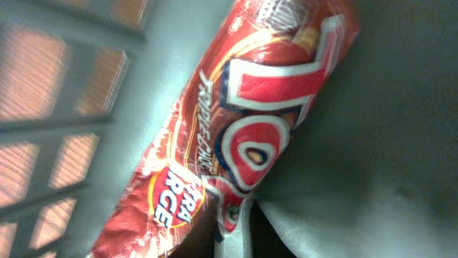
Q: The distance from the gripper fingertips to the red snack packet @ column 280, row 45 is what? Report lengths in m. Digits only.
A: 0.067
